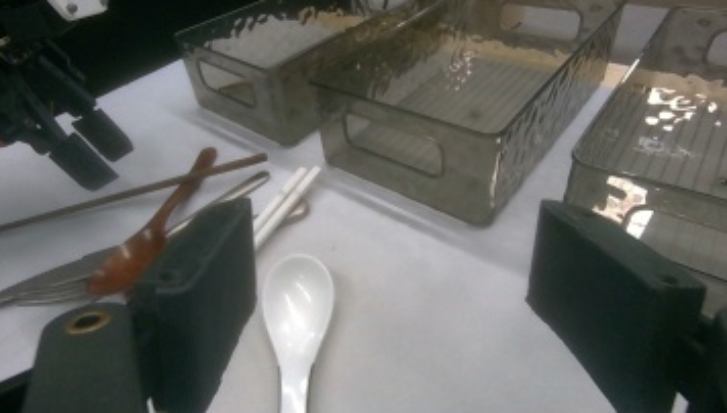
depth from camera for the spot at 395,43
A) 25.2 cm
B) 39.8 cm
B)
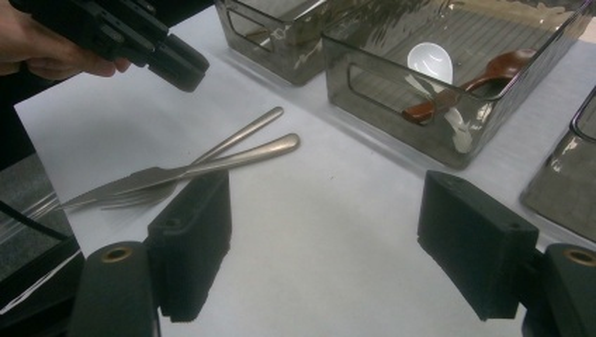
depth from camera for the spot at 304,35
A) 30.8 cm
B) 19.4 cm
A)
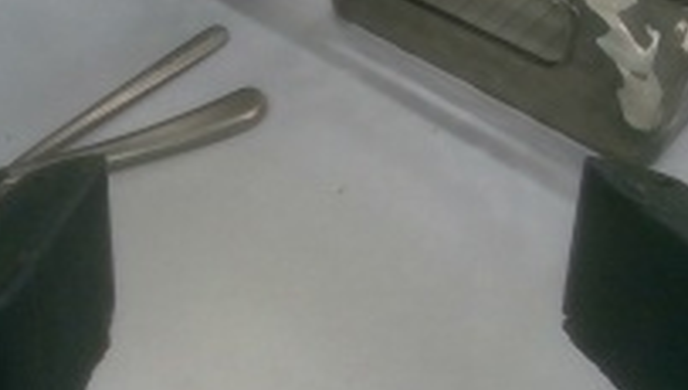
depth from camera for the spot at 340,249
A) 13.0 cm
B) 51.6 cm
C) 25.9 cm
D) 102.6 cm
C)
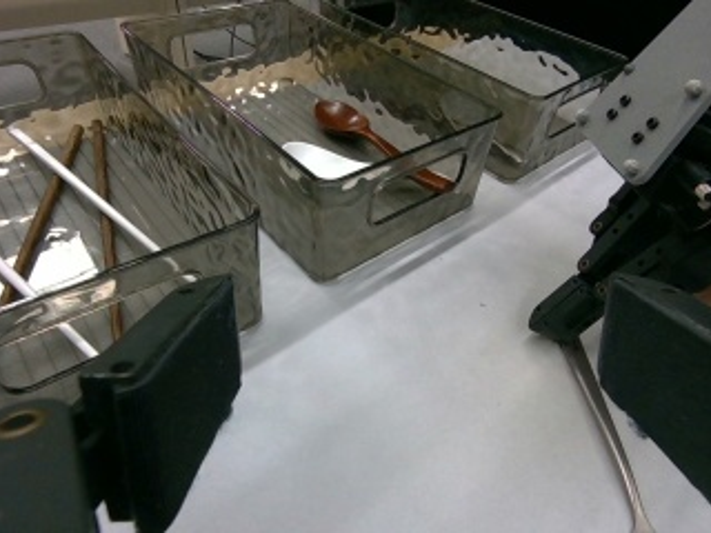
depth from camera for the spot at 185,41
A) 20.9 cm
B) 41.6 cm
B)
